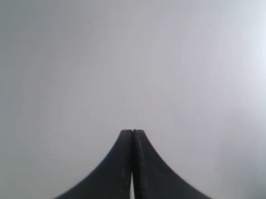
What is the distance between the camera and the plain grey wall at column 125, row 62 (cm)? 49.7 centimeters.
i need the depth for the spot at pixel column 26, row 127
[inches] 18.7 inches.
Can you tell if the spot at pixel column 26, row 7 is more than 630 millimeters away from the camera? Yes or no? No.
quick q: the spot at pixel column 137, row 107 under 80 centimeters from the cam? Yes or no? Yes.
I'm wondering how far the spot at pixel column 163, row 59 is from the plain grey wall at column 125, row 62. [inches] 3.8 inches.
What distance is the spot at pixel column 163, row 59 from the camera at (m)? 0.511 meters.
